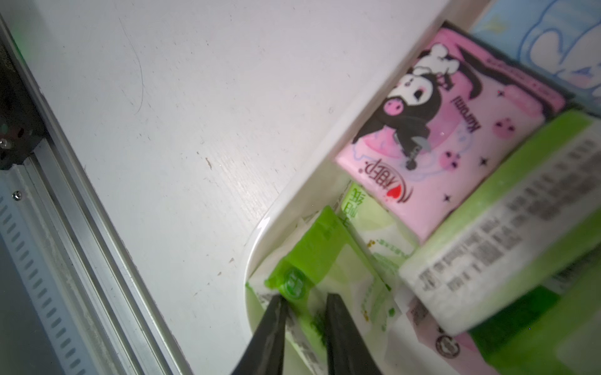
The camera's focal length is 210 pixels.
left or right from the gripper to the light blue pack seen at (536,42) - right
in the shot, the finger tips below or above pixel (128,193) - below
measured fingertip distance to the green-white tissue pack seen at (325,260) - 22mm
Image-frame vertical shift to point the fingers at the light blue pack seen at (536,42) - up
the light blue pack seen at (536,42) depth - 78mm
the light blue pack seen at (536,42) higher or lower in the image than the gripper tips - higher
